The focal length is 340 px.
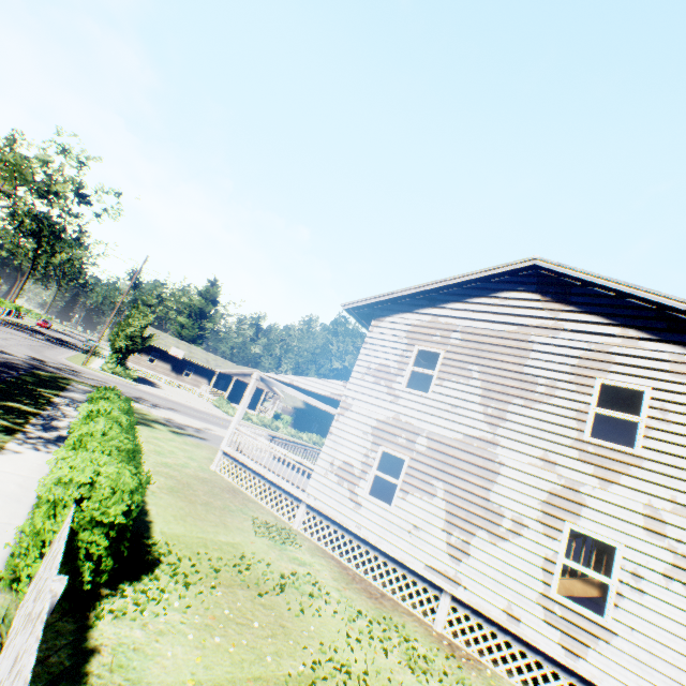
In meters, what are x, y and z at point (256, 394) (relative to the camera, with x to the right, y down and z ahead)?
(-13.89, 8.37, 55.22)

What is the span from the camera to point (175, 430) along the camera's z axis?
63.5 feet

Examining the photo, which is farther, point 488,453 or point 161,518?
point 488,453

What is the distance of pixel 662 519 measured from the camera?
7.00 metres

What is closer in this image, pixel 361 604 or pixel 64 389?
pixel 361 604

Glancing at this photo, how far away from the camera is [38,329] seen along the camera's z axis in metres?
55.5

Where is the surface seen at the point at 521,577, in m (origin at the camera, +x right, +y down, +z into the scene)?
(4.06, 5.33, 7.80)

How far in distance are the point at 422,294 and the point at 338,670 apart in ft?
33.3

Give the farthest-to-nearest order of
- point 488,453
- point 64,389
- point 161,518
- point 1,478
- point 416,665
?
point 64,389 → point 488,453 → point 161,518 → point 1,478 → point 416,665

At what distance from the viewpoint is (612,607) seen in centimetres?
688

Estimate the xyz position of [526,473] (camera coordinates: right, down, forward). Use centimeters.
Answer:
(458, 324, 854)

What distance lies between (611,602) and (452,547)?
3188mm

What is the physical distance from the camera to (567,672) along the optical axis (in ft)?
22.7

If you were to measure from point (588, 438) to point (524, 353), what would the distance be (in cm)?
262

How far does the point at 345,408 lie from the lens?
12125 millimetres

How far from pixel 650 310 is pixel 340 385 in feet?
29.8

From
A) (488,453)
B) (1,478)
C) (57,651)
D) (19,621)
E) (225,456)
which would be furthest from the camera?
(225,456)

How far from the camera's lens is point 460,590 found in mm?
8297

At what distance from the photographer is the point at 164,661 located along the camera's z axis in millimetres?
4410

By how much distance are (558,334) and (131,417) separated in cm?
1187

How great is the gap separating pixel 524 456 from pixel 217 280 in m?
63.9

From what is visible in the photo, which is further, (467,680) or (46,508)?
(467,680)

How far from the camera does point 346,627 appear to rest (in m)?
6.82
